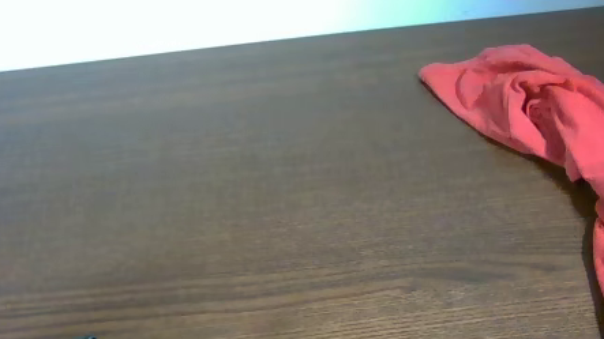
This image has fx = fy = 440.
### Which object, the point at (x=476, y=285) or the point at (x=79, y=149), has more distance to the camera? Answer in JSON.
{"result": "point at (x=79, y=149)"}

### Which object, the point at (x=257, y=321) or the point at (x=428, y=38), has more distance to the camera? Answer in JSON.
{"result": "point at (x=428, y=38)"}

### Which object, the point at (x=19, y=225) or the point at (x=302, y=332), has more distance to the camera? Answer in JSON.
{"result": "point at (x=19, y=225)"}

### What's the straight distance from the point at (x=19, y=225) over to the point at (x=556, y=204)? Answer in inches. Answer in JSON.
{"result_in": 16.3}

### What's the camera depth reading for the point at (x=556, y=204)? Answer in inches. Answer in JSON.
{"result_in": 12.8}

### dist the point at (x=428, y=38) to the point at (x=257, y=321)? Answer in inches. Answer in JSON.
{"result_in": 17.6}

